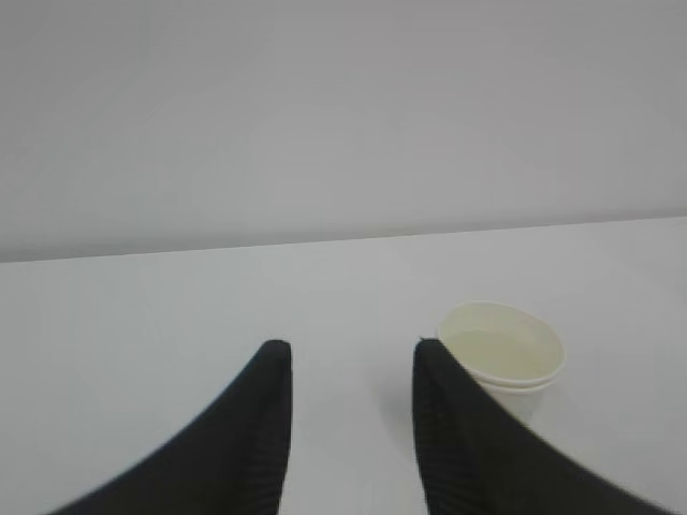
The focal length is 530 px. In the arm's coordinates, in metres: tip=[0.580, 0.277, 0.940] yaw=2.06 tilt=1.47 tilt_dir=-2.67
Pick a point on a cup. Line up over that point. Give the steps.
Cup: pixel (503, 355)
Spot straight below the gripper: below the image
Error right in the image: about 0.107 m
Error up in the image: about 0.157 m
Image right, in the arm's axes = (cos(yaw), sin(yaw)) = (cos(2.06), sin(2.06)) = (-0.470, 0.883)
Image up, in the arm's axes = (-sin(yaw), cos(yaw)) = (-0.883, -0.470)
Move = error right * image right + error up * image up = 0.107 * (-0.470, 0.883) + 0.157 * (-0.883, -0.470) = (-0.189, 0.021) m
Target = tip + move = (0.580, 0.277) + (-0.189, 0.021) = (0.391, 0.298) m
Length of the move = sqrt((-0.189)^2 + 0.021^2) = 0.190 m
Lined up already (within 0.02 m)? 0.190 >= 0.02, so no
